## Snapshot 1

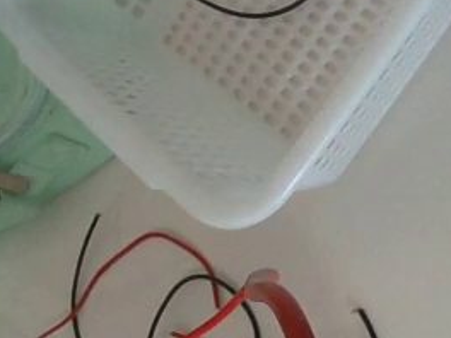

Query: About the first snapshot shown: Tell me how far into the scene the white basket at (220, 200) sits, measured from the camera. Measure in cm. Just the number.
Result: 31.2
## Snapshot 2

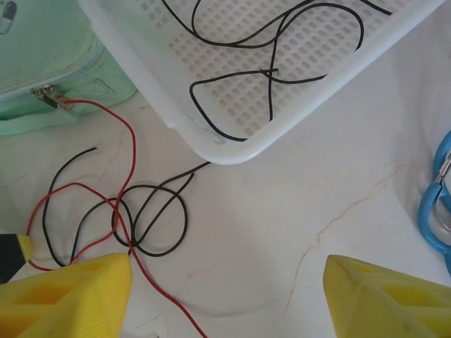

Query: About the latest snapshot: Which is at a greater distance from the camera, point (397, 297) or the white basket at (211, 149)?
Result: white basket at (211, 149)
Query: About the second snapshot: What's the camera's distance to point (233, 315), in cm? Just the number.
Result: 27.8
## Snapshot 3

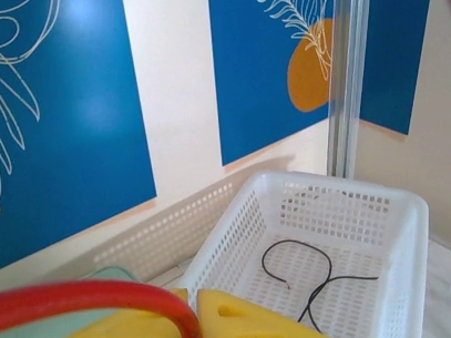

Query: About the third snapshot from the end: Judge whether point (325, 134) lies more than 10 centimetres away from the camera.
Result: yes
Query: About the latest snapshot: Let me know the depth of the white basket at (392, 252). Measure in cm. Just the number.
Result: 68.0
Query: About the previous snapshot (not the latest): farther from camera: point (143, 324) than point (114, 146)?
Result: no
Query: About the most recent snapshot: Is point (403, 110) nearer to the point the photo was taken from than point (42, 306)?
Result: no
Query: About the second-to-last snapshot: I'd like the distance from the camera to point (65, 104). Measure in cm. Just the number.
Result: 31.4
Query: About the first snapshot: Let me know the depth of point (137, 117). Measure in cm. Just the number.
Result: 36.8
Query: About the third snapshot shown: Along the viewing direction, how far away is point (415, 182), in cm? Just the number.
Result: 79.1
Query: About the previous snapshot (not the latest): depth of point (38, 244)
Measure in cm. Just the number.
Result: 35.1
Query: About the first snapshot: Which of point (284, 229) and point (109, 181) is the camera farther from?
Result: point (109, 181)
